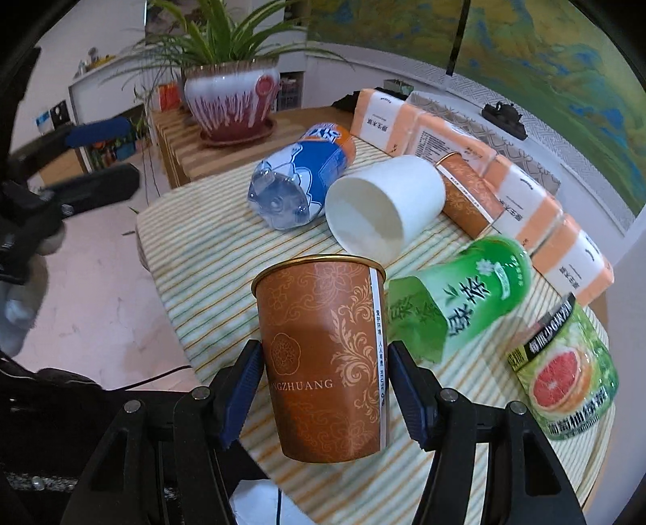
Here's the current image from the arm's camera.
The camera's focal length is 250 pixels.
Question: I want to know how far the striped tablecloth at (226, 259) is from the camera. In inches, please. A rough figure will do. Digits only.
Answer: 8

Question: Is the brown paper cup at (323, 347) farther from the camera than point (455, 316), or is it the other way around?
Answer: point (455, 316)

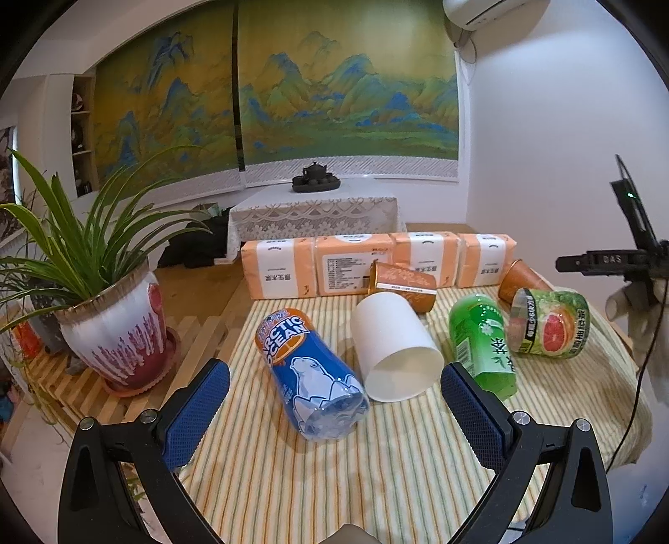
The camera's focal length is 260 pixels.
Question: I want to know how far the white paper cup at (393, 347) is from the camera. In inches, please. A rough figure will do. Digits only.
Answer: 8

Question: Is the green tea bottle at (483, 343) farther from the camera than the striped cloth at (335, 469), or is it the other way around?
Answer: green tea bottle

